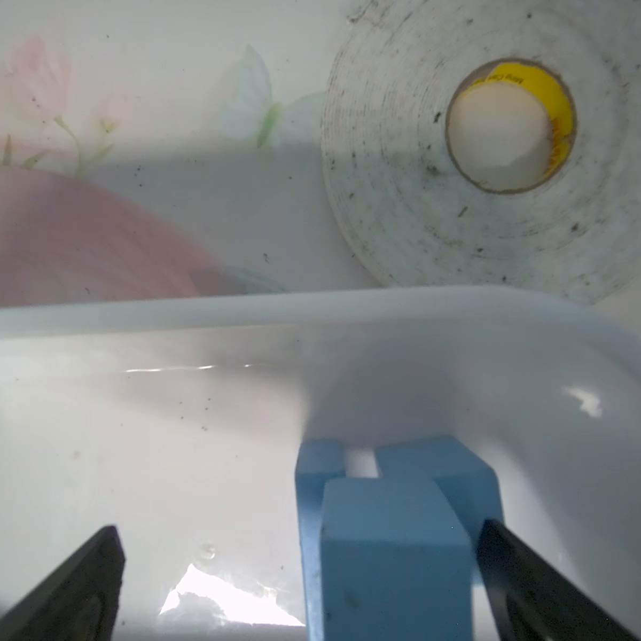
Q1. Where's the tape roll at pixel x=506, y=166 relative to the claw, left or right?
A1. The answer is right.

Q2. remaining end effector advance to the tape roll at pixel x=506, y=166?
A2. That'd be 3.0 inches.

